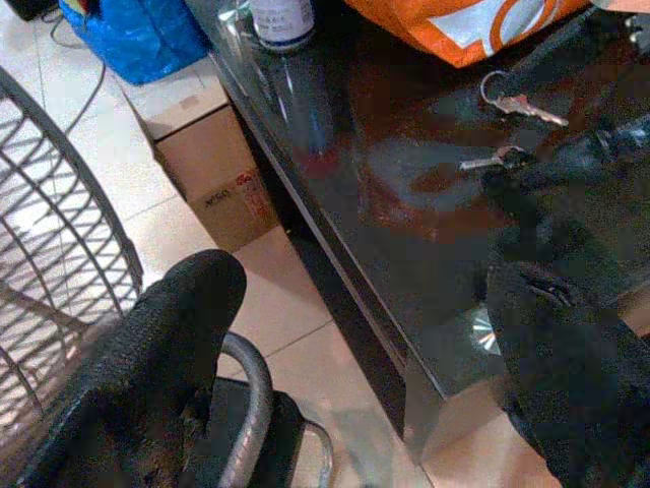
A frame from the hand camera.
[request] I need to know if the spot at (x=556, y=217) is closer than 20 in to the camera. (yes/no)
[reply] yes
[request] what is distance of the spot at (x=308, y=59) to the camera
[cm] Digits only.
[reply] 39
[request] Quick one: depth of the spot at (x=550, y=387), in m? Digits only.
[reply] 0.07
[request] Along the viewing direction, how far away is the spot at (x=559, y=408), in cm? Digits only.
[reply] 7
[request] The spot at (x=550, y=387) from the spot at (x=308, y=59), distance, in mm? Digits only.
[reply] 383
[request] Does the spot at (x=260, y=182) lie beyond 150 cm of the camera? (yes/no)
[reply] no
